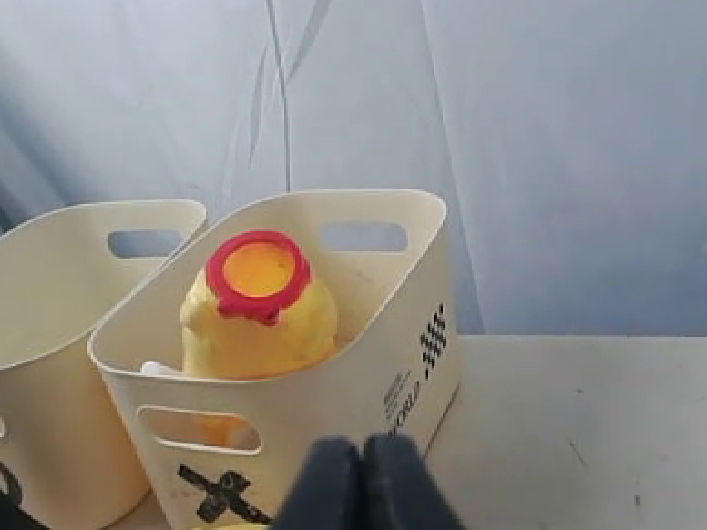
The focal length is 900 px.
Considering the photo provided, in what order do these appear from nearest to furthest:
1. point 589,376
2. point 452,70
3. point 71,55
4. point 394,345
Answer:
point 394,345, point 589,376, point 452,70, point 71,55

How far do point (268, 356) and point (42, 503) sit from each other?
235 millimetres

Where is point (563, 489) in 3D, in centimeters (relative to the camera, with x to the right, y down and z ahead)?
(12.9, 13.8, 55.2)

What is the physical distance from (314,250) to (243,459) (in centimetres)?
24.4

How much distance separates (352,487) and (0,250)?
682mm

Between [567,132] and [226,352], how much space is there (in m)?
0.415

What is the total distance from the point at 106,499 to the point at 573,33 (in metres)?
0.484

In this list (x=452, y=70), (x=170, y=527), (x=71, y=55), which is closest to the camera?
(x=170, y=527)

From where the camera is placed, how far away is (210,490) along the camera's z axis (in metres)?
0.521

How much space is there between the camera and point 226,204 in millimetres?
922

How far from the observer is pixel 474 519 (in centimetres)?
54.3

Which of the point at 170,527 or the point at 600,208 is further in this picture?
the point at 600,208

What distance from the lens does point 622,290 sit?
79.9 cm

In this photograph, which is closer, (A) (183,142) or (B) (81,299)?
(B) (81,299)

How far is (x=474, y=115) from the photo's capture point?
76.8 cm

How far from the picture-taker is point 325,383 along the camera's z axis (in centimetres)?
46.4

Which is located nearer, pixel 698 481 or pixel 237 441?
pixel 237 441

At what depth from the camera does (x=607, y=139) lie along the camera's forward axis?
0.735 m

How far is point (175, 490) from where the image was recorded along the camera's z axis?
53.7 centimetres

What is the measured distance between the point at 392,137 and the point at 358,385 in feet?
1.217

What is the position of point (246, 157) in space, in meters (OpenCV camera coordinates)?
(-0.105, -0.106, 0.882)

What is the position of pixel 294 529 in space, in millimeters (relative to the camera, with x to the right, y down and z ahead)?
(-6, 27, 91)

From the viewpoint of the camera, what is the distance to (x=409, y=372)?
0.556 meters
